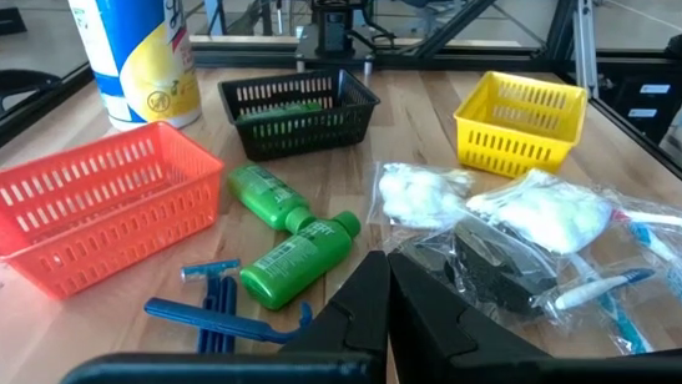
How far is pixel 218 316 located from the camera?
0.817ft

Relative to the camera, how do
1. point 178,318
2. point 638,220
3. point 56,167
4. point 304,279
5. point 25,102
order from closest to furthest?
point 178,318 < point 304,279 < point 638,220 < point 56,167 < point 25,102

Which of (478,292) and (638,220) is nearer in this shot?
(478,292)

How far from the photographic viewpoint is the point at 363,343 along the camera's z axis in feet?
0.199

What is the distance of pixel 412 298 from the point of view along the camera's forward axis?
7.8 centimetres

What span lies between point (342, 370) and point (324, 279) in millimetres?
266

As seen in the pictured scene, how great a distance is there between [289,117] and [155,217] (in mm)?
168

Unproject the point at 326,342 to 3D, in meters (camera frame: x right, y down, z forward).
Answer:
(-0.002, 0.023, 0.061)

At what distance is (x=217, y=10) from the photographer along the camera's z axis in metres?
1.653

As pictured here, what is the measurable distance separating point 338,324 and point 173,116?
1.552ft

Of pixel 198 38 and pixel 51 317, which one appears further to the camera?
pixel 198 38

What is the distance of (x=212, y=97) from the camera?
57.9 cm

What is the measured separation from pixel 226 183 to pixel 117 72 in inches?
6.97

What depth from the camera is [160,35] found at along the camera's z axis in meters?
0.433

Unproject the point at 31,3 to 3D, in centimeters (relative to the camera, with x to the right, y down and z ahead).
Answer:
(-348.1, -212.4, 467.0)

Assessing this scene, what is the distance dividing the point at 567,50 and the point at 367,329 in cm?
73.4

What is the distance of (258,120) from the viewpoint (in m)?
0.403

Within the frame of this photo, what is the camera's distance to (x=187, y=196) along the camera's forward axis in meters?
0.310

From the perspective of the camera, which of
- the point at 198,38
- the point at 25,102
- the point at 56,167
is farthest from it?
the point at 198,38

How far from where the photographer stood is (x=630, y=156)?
44.8 cm

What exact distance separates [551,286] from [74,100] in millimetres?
624

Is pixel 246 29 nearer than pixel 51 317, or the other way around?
pixel 51 317

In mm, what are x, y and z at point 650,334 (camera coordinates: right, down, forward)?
(204, 94, 255)
